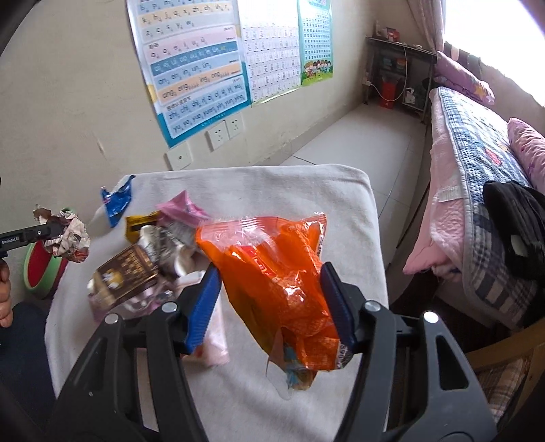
Let me know the depth of the brown-gold printed box at [128, 269]. Use a full sentence.
Answer: Judging by eye, the brown-gold printed box at [128, 269] is 18.9 cm from the camera.
Let me know the depth of the crinkled orange plastic snack bag at [279, 269]. Use a full sentence.
Answer: Judging by eye, the crinkled orange plastic snack bag at [279, 269] is 12.1 cm from the camera.
Let me know the depth of pixel [353, 154]. Use a full sentence.
Answer: Judging by eye, pixel [353, 154] is 117.3 cm from the camera.
Let me know the depth of pixel [430, 297]. Use a full sentence.
Answer: Judging by eye, pixel [430, 297] is 26.6 cm from the camera.
